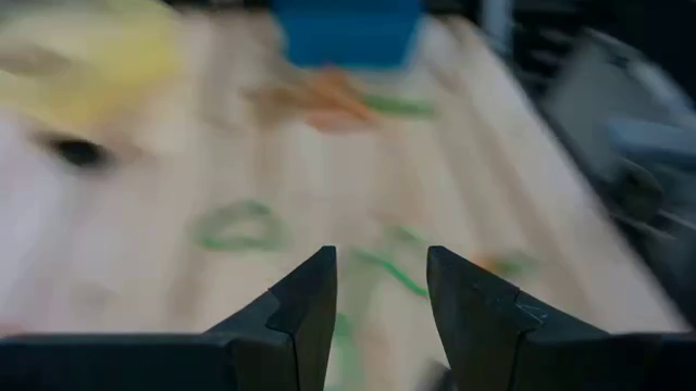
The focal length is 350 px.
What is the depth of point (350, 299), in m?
0.268
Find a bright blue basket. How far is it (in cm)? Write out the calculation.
Pixel: (344, 33)
Opposite edges: (285, 34), (413, 34)
Size in pixels = 413 - 285 = 128 px
True size ≈ 16.5 cm
Distance = focal length × true size / size in pixels = 350 × 16.5 / 128 = 45.1 cm
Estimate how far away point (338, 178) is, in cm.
34.7
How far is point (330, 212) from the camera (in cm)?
31.9
